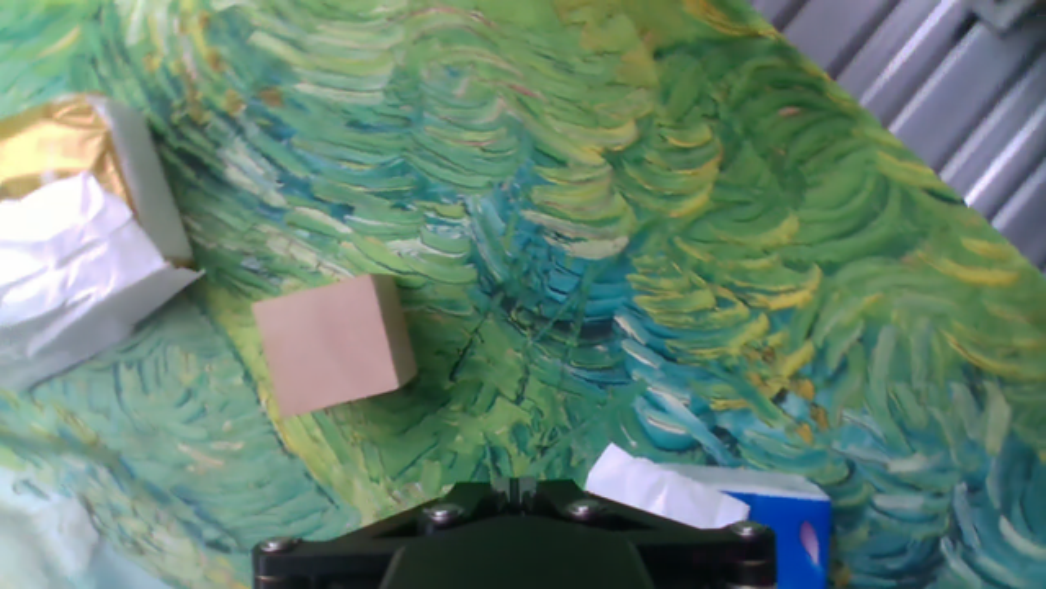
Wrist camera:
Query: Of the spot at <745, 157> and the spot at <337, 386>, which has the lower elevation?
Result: The spot at <745, 157>
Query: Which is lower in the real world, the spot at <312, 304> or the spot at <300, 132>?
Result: The spot at <300, 132>
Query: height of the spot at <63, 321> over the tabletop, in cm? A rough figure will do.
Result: Approx. 4 centimetres
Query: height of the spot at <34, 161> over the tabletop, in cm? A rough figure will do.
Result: Approx. 6 centimetres
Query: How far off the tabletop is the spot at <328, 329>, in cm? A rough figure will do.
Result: Approx. 6 centimetres
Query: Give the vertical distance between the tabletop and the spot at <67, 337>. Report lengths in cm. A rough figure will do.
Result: Approx. 3 centimetres
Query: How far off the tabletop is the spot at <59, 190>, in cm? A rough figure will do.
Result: Approx. 6 centimetres
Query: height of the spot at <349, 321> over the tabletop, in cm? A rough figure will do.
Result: Approx. 6 centimetres
